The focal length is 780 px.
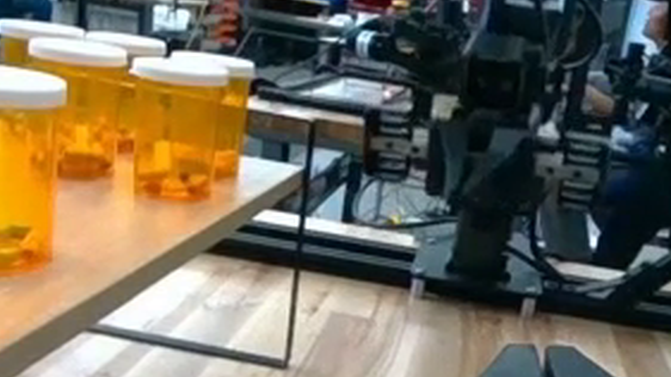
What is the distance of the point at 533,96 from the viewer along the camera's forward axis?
59.7 cm

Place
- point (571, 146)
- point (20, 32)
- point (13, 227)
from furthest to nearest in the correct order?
point (571, 146) → point (20, 32) → point (13, 227)

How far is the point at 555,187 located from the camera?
60.1cm

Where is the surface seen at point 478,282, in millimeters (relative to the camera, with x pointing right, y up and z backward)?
(138, -90, -727)

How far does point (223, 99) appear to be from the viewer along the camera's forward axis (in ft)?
1.478

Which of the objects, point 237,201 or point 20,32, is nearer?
point 237,201

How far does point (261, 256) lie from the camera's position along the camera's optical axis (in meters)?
0.785

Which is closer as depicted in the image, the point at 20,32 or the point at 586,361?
the point at 586,361

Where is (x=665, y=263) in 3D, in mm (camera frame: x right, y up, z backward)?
(313, -70, -694)

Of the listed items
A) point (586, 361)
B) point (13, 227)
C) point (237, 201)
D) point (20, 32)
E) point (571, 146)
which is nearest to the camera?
point (586, 361)

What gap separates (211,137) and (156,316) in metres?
0.236

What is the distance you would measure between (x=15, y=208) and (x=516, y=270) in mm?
543

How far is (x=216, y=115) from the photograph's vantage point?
1.476 feet

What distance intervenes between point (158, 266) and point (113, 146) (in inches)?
4.76

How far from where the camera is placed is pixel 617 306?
0.707 meters

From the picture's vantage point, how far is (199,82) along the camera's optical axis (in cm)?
42.7

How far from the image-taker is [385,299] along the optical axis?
0.723 m

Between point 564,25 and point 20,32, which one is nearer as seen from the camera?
point 20,32

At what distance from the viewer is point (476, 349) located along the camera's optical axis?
2.057ft

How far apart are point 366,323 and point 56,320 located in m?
0.414

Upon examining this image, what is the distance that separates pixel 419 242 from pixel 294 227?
0.131 metres

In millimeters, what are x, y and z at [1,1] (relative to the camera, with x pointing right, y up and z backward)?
(-1997, 1131, -5282)

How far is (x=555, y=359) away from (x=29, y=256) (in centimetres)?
25.1
